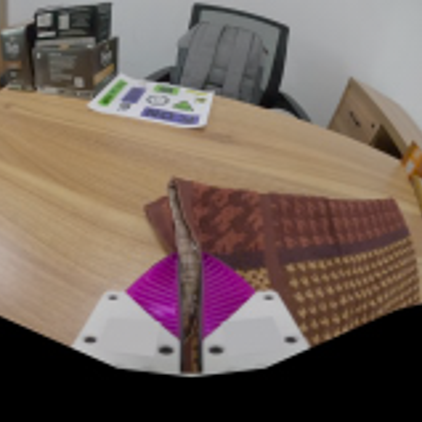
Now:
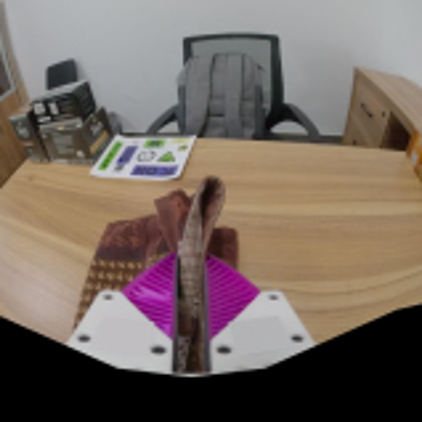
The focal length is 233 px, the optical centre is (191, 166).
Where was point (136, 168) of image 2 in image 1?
[147, 110]
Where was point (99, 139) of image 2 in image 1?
[105, 70]
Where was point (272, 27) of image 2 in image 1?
[281, 18]
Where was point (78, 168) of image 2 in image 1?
[71, 100]
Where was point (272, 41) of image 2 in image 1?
[281, 29]
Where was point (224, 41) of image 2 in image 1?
[235, 16]
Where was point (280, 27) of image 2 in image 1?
[284, 21]
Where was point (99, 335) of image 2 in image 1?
on the gripper
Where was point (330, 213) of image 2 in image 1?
[352, 195]
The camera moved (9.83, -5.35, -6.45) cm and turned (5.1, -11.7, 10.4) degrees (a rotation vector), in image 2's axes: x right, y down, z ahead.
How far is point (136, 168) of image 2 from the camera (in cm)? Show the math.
Match in image 1: (147, 110)
Lens distortion: small
Corrected for the turn = (147, 110) rotated by (-5.1, 11.7, -10.4) degrees = (188, 137)
Shift in x = 188 - 136 = 52 px
Pixels from centre = 188 - 191 = -3 px
Depth = (focal length * move right - pixels from centre * move ahead) / shift = (233 * 9.83 - (-3) * (-6.45)) / 52 = (2290.39 - 19.35) / 52 = 2271.04 / 52 = 43.7 cm
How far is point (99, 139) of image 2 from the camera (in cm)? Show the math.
Match in image 1: (105, 70)
Lens distortion: too large to triangulate
Depth ~ 47.4 cm
